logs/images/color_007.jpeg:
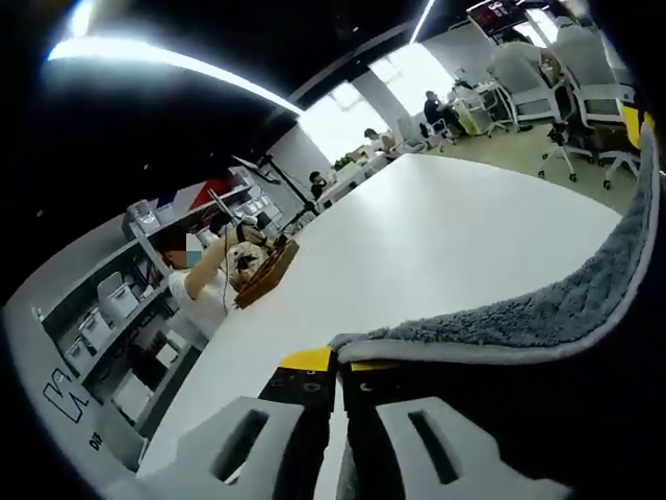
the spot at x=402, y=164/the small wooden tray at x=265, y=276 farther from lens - the spot at x=402, y=164
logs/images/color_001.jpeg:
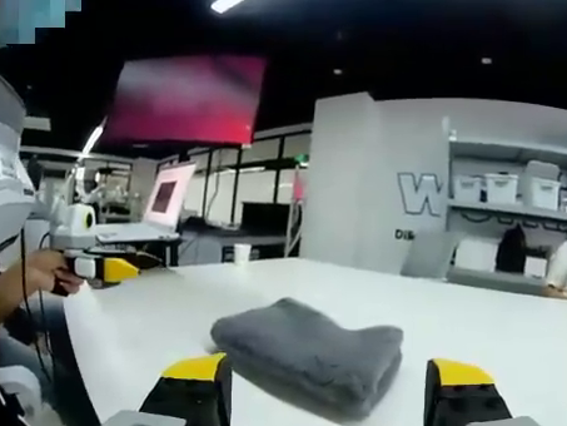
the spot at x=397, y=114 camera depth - 109.0 in
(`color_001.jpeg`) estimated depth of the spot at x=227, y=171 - 197.9 in
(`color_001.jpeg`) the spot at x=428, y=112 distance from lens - 101.1 in
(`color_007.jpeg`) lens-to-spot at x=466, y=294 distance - 7.7 in
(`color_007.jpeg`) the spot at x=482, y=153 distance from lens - 100.2 in
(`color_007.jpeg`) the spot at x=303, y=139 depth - 198.1 in
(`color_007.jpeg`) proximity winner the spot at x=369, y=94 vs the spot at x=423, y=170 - the spot at x=423, y=170
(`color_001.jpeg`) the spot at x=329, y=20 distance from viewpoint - 77.7 in
